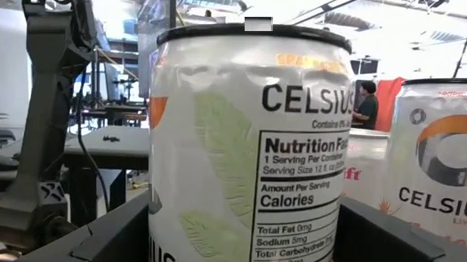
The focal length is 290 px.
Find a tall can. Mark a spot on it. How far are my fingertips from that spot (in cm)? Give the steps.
Where the fingertips would meet: pixel (240, 198), depth ≈ 10.9 cm
Tall can: pixel (253, 94), depth ≈ 6.0 cm
Ahead = object depth − fingertip depth = 6.0 − 10.9 = -4.9 cm
Right of the fingertips ≈ -0.2 cm
Down from the fingertips ≈ -3.0 cm
Straight-line distance = √(ahead² + right² + down²) = √((-4.9)² + (-0.2)² + (-3.0)²) = 5.7 cm
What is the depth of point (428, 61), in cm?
450.8
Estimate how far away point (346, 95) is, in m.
0.069
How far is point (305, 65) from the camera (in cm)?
6.1
